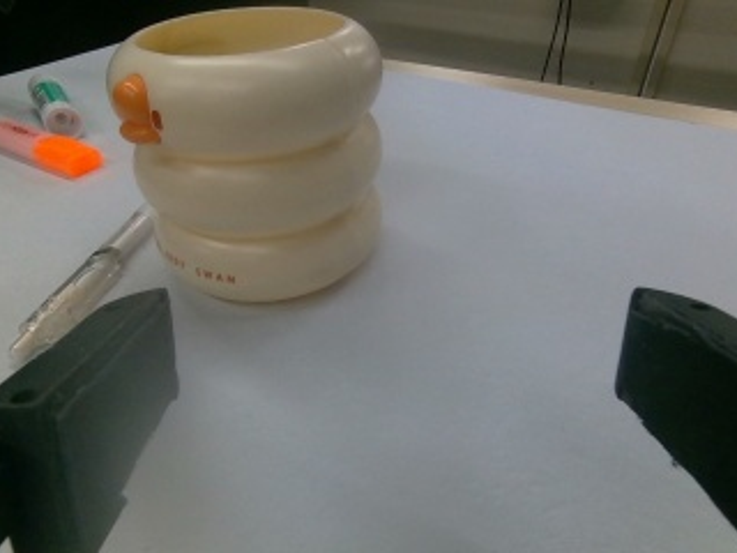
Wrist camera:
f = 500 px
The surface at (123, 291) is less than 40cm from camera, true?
Yes.

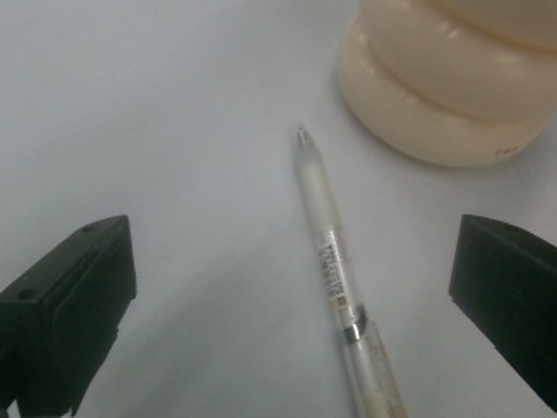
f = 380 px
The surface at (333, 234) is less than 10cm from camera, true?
No.

